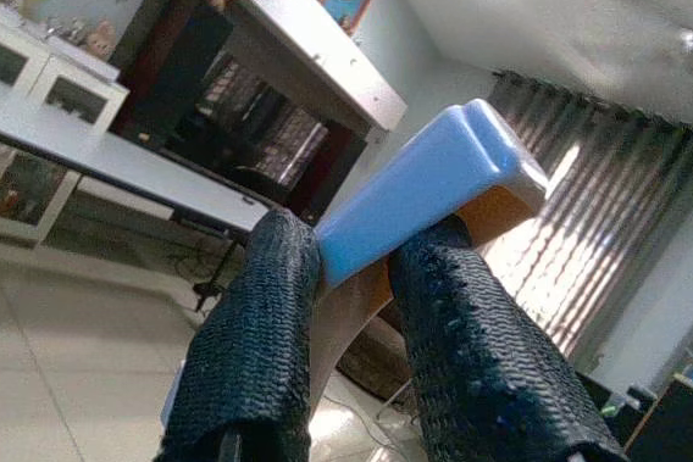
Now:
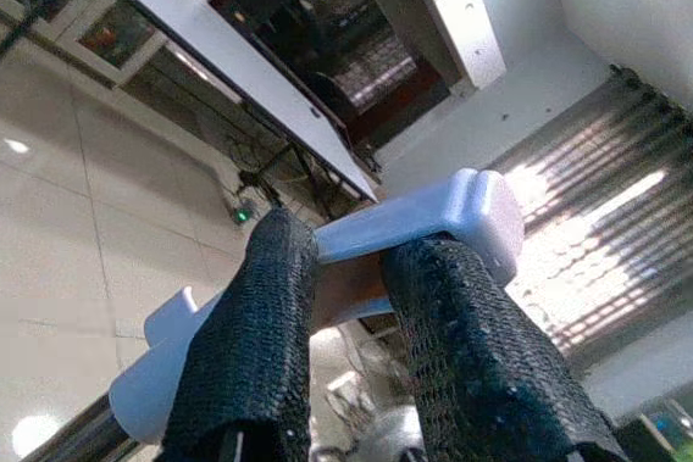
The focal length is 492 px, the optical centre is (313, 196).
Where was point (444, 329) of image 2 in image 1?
on the gripper
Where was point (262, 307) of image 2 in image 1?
on the gripper
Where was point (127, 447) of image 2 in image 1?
out of view
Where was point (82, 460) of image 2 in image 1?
out of view
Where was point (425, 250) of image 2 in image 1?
on the gripper
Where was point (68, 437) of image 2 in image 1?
out of view
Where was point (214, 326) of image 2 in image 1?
on the gripper
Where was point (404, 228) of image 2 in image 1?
moved
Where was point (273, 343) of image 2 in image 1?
on the gripper
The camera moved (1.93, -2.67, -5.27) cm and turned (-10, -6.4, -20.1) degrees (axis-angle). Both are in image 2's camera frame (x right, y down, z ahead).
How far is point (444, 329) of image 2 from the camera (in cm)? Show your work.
In image 1: it moves with the camera, so can't triangulate
Depth by eye ≈ 6.5 cm
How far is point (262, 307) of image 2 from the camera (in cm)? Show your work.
In image 1: it moves with the camera, so can't triangulate
Depth by eye ≈ 6.4 cm
